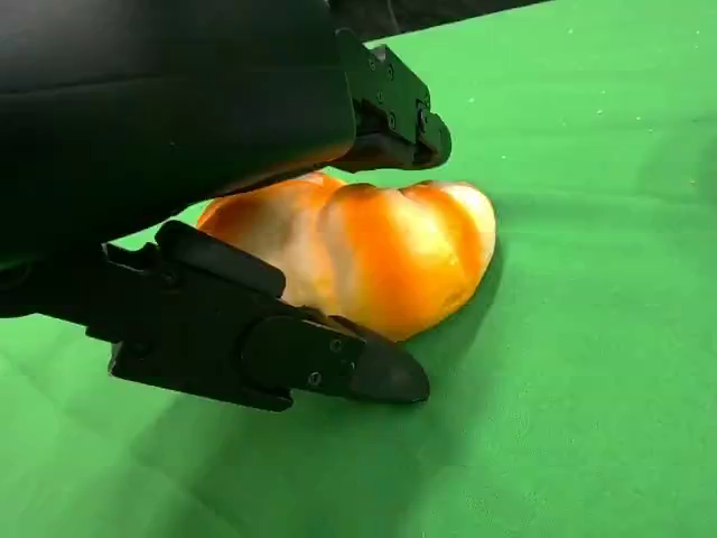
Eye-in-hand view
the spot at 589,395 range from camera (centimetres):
11
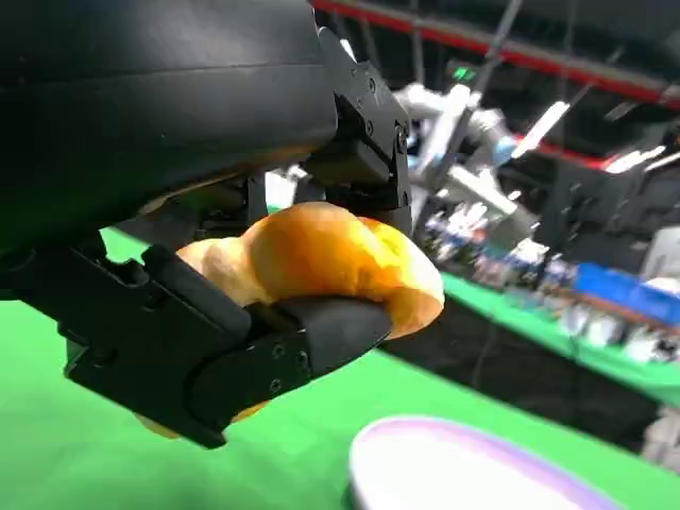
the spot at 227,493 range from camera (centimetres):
20
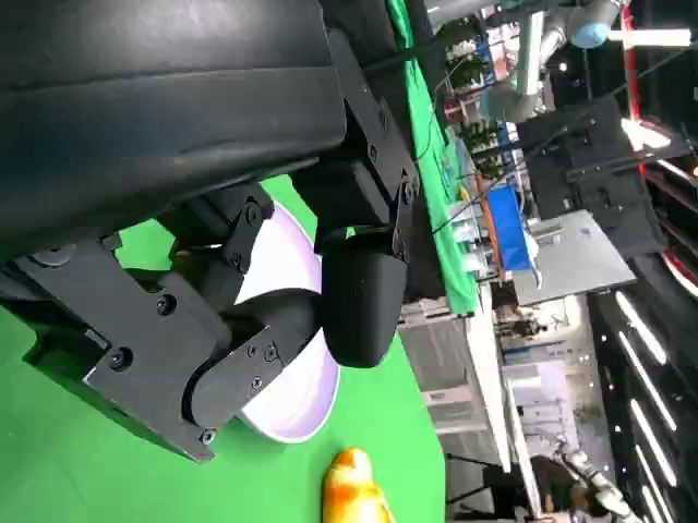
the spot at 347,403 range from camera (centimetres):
48
